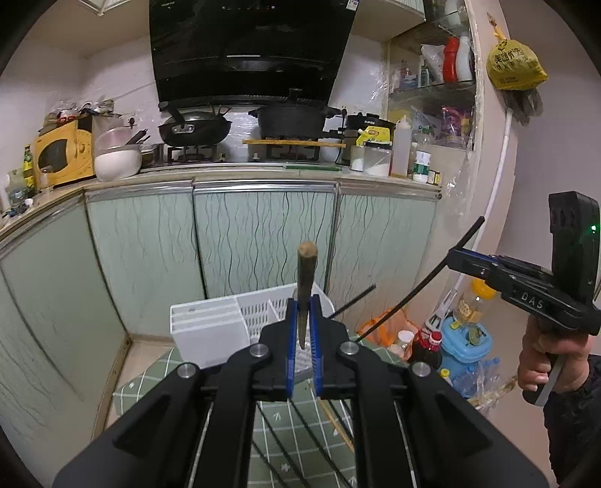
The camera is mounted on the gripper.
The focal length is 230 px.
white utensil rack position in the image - <210, 330>
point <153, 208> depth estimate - 24.5 inches
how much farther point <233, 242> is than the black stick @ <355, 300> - 16.2 inches
